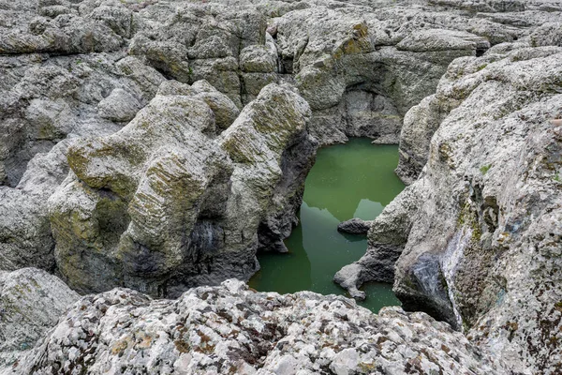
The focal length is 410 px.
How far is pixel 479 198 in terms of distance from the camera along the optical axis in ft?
22.7

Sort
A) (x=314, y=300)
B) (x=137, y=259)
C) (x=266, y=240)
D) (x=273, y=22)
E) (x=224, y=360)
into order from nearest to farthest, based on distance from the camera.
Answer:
(x=224, y=360), (x=314, y=300), (x=137, y=259), (x=266, y=240), (x=273, y=22)

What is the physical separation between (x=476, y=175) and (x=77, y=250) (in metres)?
9.48

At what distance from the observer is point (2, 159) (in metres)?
13.2

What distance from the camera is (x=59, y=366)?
4246mm

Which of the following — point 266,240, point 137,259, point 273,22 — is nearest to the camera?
point 137,259

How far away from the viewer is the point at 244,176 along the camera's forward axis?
41.9 ft

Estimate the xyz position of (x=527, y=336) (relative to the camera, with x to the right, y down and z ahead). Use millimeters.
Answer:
(2798, 1683, 4633)

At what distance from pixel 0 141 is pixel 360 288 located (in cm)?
1249

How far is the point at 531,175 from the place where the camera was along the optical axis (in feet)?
17.5

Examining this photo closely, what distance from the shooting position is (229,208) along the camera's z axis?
477 inches

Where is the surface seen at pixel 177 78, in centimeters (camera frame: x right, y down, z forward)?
(-589, -621, 2325)

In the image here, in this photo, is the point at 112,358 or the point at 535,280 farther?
the point at 535,280

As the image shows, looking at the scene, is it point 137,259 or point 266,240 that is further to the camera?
point 266,240

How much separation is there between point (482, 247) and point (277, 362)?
4.18 m

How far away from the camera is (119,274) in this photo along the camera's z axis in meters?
10.7

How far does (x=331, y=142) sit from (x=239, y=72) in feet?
23.7

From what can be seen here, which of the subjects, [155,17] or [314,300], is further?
[155,17]

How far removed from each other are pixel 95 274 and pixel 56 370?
7104 mm

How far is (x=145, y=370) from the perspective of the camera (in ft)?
12.8

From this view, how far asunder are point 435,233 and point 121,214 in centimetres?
769

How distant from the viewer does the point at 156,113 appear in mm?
11227

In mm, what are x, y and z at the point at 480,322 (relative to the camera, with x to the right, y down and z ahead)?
(2589, 1740, 5289)
